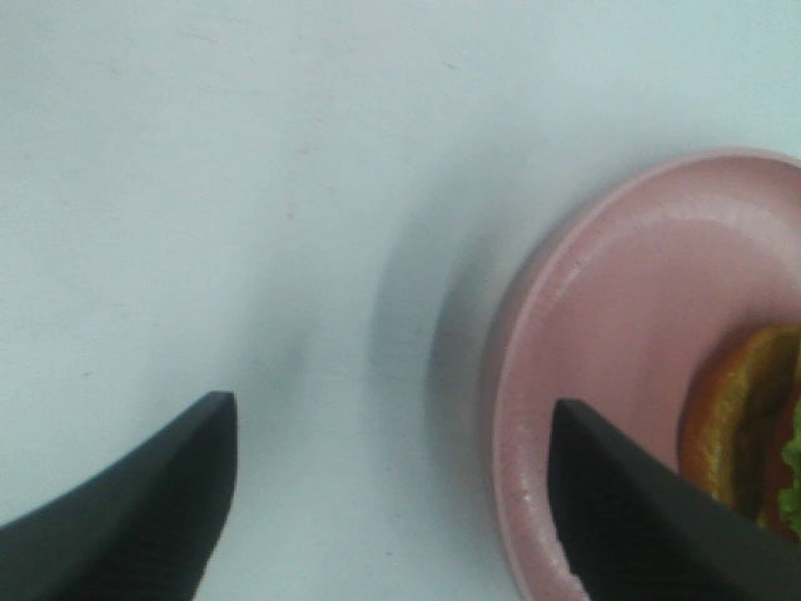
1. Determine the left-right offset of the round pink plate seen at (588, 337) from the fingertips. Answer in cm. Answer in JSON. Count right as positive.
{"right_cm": 7}
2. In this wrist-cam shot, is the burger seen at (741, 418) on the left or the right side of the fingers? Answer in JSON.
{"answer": "right"}
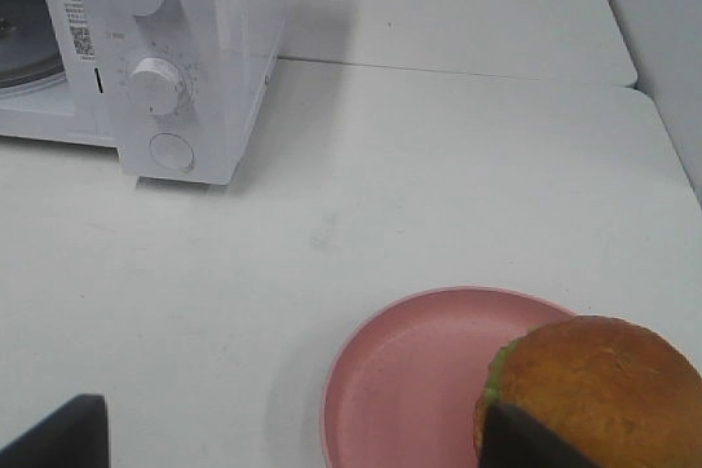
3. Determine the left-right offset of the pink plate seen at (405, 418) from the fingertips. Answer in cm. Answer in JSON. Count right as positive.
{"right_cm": 7}
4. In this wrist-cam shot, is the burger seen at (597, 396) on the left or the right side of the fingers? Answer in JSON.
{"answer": "right"}
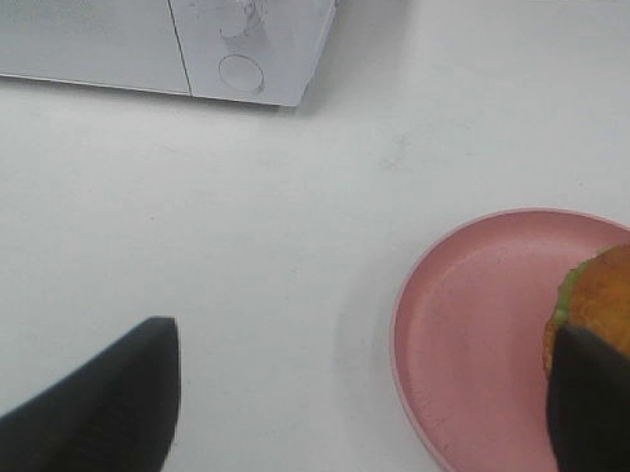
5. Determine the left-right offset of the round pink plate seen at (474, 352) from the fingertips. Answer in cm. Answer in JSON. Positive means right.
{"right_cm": 7}
